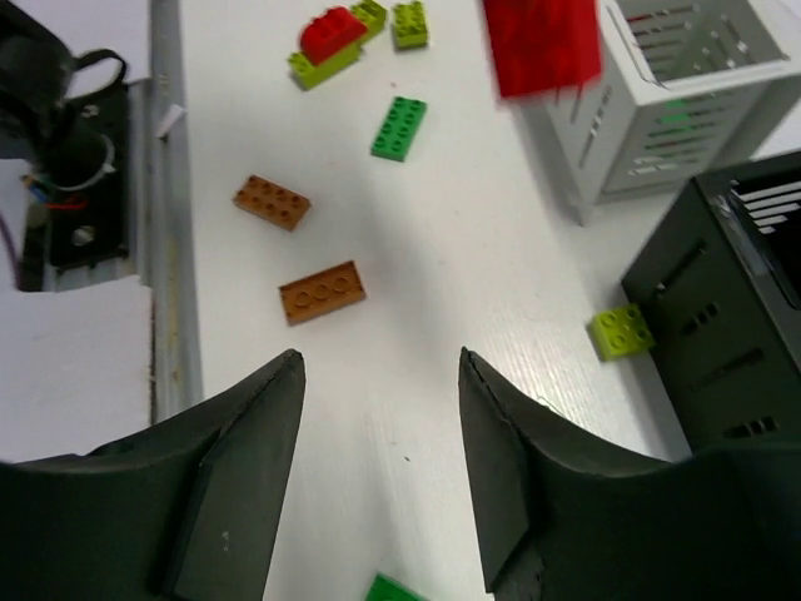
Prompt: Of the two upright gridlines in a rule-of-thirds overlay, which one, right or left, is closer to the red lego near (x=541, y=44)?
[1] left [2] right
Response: 2

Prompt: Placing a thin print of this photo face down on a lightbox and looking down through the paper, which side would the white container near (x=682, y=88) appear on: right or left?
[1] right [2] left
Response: 2

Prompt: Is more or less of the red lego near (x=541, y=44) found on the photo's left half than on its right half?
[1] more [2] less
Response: 2

